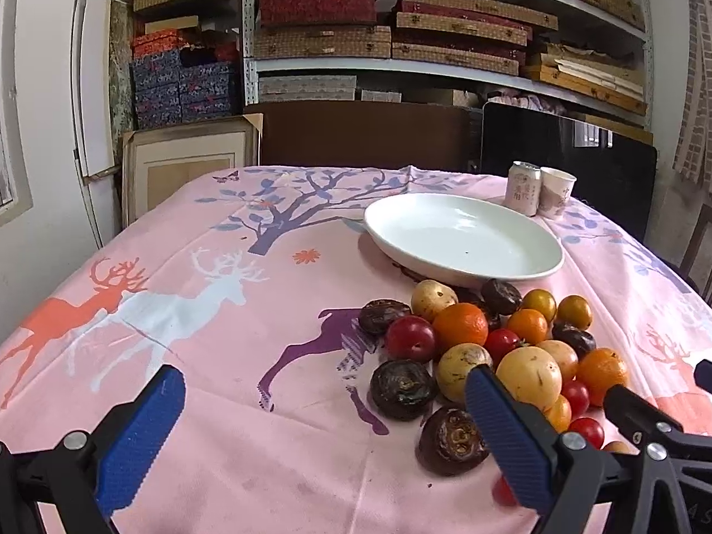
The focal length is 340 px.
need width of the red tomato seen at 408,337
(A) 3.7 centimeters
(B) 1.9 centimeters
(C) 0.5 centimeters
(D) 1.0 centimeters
A
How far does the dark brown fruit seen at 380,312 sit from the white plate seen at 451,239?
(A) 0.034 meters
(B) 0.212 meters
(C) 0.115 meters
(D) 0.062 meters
B
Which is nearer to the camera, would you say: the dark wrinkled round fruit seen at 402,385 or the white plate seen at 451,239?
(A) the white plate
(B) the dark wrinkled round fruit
B
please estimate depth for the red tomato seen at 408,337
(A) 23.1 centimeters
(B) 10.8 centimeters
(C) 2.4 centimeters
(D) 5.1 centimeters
A
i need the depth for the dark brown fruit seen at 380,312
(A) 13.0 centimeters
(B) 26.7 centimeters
B
